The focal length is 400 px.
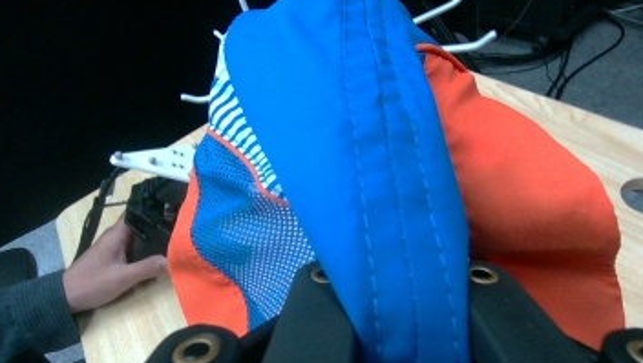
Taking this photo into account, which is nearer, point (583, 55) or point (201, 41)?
point (201, 41)

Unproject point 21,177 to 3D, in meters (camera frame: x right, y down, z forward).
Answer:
(-0.911, -0.010, 1.244)

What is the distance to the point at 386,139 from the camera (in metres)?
0.078

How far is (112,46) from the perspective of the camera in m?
1.198

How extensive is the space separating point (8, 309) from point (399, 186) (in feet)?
1.567

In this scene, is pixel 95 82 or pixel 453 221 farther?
pixel 95 82

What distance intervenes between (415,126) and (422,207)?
0.017 m

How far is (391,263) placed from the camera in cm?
6.9

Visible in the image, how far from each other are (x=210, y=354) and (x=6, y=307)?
1.514 feet

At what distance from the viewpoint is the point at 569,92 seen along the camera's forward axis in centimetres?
141.0

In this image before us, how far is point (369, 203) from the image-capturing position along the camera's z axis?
0.073 meters

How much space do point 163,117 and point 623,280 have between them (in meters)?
1.368

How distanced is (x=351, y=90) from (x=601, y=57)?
1840 millimetres

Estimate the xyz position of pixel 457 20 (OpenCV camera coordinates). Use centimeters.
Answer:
(62.4, -73.5, 180.6)

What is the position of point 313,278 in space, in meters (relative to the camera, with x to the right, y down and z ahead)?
(-0.002, 0.020, 0.081)

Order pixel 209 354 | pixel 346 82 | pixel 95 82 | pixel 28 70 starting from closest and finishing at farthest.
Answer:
1. pixel 209 354
2. pixel 346 82
3. pixel 28 70
4. pixel 95 82

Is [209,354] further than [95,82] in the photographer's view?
No

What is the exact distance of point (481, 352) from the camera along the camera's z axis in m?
0.063

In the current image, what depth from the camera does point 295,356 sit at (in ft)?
0.190

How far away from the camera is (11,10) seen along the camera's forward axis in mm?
1025

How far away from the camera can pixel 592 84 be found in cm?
140.2

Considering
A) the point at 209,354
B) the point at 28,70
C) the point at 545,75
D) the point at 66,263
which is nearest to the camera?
the point at 209,354

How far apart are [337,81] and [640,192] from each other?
0.427 metres
